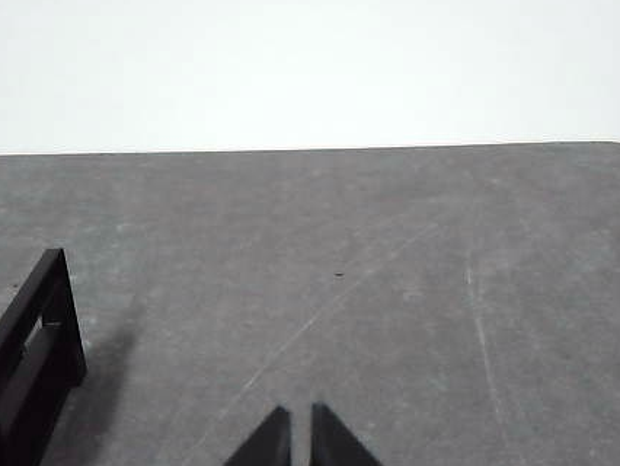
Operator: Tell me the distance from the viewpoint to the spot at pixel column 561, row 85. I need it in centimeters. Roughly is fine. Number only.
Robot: 72
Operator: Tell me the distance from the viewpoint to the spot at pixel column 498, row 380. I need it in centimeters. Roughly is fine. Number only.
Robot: 36
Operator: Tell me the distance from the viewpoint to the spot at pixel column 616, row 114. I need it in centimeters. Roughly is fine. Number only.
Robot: 73
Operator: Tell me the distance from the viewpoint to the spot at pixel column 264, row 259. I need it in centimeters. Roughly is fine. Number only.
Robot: 49
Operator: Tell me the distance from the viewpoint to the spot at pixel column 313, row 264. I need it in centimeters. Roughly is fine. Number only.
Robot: 49
